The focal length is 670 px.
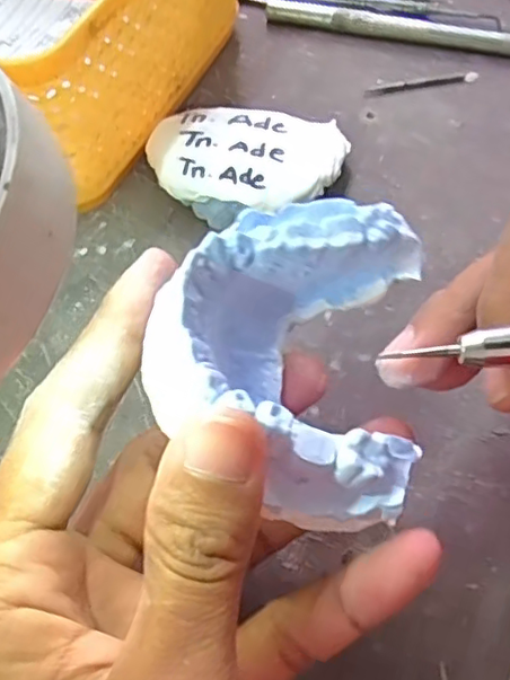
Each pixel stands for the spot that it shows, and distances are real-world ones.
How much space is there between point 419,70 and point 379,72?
0.02 metres

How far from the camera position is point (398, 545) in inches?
5.51

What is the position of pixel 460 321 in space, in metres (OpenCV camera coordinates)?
(0.047, -0.004, 0.154)

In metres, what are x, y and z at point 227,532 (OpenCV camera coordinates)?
(-0.005, 0.035, 0.120)

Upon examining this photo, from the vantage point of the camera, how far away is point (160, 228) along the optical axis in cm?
24.1

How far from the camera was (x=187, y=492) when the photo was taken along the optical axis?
12.1 centimetres

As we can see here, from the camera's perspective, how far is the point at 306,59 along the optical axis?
282mm

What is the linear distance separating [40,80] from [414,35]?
0.16 m

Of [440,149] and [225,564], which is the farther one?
[440,149]

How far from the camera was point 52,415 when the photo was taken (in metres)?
0.14

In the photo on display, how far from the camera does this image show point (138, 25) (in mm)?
224

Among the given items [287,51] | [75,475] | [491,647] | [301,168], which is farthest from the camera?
[287,51]

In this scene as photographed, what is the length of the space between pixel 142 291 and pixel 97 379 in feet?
0.07

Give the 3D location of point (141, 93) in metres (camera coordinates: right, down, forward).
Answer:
(-0.040, -0.087, 0.241)

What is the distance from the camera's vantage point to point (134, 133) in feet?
0.81

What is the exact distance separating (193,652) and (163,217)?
166mm

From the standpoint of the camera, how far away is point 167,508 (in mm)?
122

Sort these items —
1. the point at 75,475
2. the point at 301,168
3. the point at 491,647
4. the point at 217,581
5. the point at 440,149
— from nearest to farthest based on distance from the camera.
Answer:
1. the point at 217,581
2. the point at 75,475
3. the point at 491,647
4. the point at 301,168
5. the point at 440,149

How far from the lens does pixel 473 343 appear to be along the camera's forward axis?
0.447 feet

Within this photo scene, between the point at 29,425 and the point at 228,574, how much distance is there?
0.169 ft

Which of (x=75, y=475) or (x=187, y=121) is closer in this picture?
(x=75, y=475)

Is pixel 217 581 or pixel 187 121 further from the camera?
pixel 187 121

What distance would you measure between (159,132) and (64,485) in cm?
15.0
